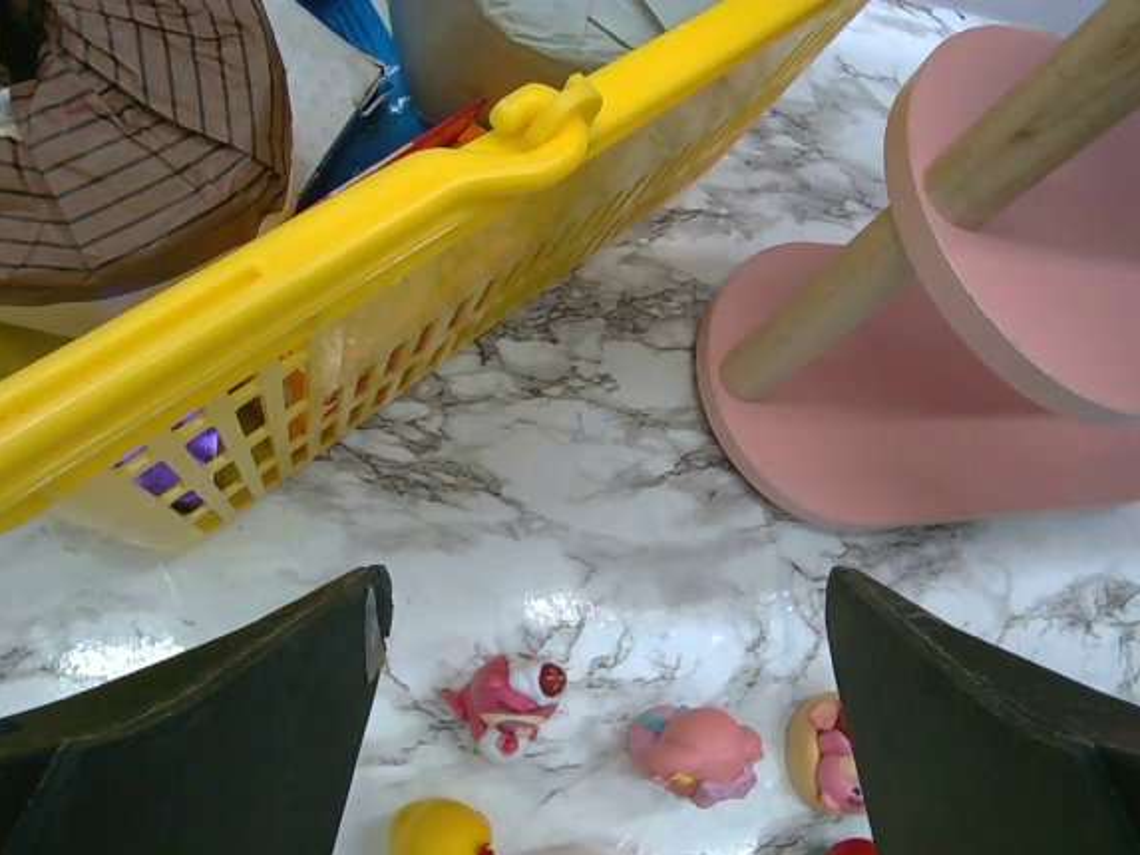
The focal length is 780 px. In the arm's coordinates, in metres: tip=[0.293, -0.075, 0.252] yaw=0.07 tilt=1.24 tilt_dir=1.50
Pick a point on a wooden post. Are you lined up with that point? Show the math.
Wooden post: at (1135, 48)
Spot straight below the gripper: (439, 688)
Gap right in the image ≈ 0.138 m
Gap up in the image ≈ 0.151 m
Image right, in the arm's axes = (cos(yaw), sin(yaw)) = (cos(0.07), sin(0.07)) = (0.998, 0.070)
Image up, in the arm's axes = (-sin(yaw), cos(yaw)) = (-0.070, 0.998)
Move = gap right × image right + gap up × image up = 0.138 × (0.998, 0.070) + 0.151 × (-0.070, 0.998) = (0.127, 0.160) m
Goal = tip + move = (0.293, -0.075) + (0.127, 0.160) = (0.420, 0.085) m
Distance to move = √(0.127² + 0.160²) = 0.204 m
Lined up (within 0.02 m)? 0.204 ≥ 0.02, so no
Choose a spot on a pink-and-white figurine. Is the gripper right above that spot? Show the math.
Pink-and-white figurine: at (506, 700)
Spot straight below the gripper: (439, 688)
Gap right in the image ≈ 0.020 m
Gap up in the image ≈ -0.008 m
Image right, in the arm's axes = (cos(yaw), sin(yaw)) = (cos(0.07), sin(0.07)) = (0.998, 0.070)
Image up, in the arm's axes = (-sin(yaw), cos(yaw)) = (-0.070, 0.998)
Move = gap right × image right + gap up × image up = 0.020 × (0.998, 0.070) + (-0.008) × (-0.070, 0.998) = (0.021, -0.007) m
Goal = tip + move = (0.293, -0.075) + (0.021, -0.007) = (0.314, -0.082) m
Distance to move = √(0.021² + (-0.007)²) = 0.022 m
Lined up (within 0.02 m)? 0.022 ≥ 0.02, so no
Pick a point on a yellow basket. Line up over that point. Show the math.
Yellow basket: at (285, 342)
Spot straight below the gripper: (439, 688)
Gap right in the image ≈ -0.063 m
Gap up in the image ≈ 0.046 m
Image right, in the arm's axes = (cos(yaw), sin(yaw)) = (cos(0.07), sin(0.07)) = (0.998, 0.070)
Image up, in the arm's axes = (-sin(yaw), cos(yaw)) = (-0.070, 0.998)
Move = gap right × image right + gap up × image up = -0.063 × (0.998, 0.070) + 0.046 × (-0.070, 0.998) = (-0.066, 0.041) m
Goal = tip + move = (0.293, -0.075) + (-0.066, 0.041) = (0.227, -0.034) m
Distance to move = √((-0.066)² + 0.041²) = 0.078 m
Lined up before moving (within 0.02 m)? 0.078 ≥ 0.02, so no
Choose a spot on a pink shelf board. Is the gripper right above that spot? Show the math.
Pink shelf board: at (1113, 293)
Spot straight below the gripper: (439, 688)
Gap right in the image ≈ 0.221 m
Gap up in the image ≈ 0.139 m
Image right, in the arm's axes = (cos(yaw), sin(yaw)) = (cos(0.07), sin(0.07)) = (0.998, 0.070)
Image up, in the arm's axes = (-sin(yaw), cos(yaw)) = (-0.070, 0.998)
Move = gap right × image right + gap up × image up = 0.221 × (0.998, 0.070) + 0.139 × (-0.070, 0.998) = (0.211, 0.154) m
Goal = tip + move = (0.293, -0.075) + (0.211, 0.154) = (0.504, 0.079) m
Distance to move = √(0.211² + 0.154²) = 0.261 m
Lined up (within 0.02 m)? 0.261 ≥ 0.02, so no
